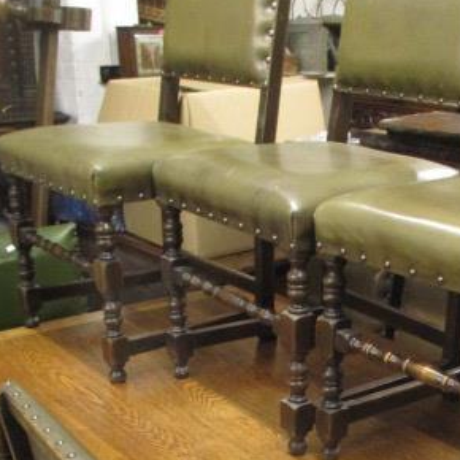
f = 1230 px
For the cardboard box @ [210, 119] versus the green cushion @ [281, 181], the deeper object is the cardboard box.
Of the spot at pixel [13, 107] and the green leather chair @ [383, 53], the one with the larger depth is the spot at pixel [13, 107].
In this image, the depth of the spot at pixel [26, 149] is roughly 7.9 ft.
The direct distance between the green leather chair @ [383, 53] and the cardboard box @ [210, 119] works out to 2.7 ft.
